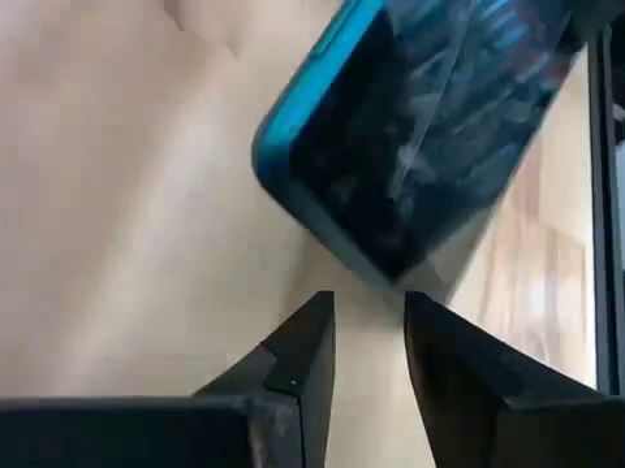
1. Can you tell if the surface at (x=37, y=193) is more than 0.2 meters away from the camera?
No.
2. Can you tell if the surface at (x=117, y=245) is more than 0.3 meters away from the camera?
No.
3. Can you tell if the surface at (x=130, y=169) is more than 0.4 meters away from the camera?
No.
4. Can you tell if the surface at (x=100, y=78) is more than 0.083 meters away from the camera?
Yes.
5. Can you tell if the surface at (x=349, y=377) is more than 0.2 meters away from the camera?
No.
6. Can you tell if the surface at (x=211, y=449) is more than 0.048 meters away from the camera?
No.
